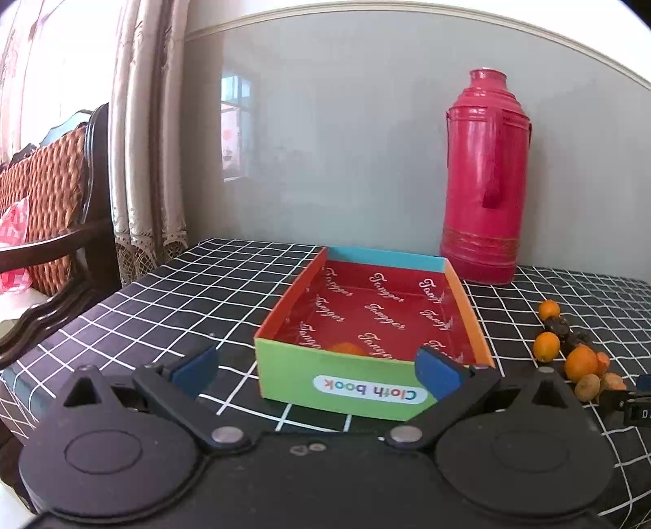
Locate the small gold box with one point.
can't see any small gold box
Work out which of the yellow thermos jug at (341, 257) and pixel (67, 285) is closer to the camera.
not in this picture
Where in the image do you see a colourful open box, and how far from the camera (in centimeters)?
(285, 379), 21.0 centimetres
